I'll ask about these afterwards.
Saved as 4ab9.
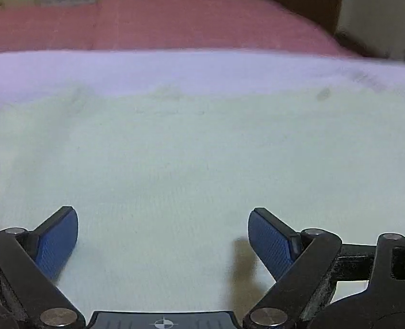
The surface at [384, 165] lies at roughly 251 mm from the camera.
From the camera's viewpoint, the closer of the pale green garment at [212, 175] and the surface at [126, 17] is the pale green garment at [212, 175].
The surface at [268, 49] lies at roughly 1164 mm from the camera.
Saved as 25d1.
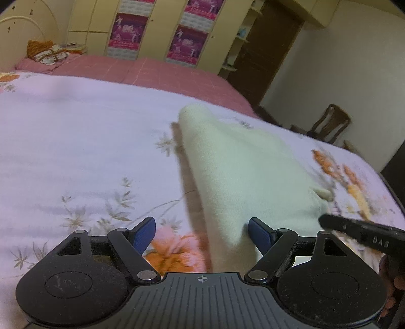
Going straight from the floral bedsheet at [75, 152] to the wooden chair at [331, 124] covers 2646 mm.
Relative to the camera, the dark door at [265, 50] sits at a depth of 2523 mm.
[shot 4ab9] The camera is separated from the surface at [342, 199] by 218 mm.
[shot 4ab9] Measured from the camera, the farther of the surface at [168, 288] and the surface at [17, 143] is the surface at [17, 143].
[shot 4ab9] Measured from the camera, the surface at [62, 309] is 65 mm away.
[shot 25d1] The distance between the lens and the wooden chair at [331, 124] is 1989 mm.
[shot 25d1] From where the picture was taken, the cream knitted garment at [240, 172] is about 186 mm away.
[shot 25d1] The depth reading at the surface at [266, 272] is 62 mm.
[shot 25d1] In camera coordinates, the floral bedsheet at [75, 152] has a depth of 164 mm.
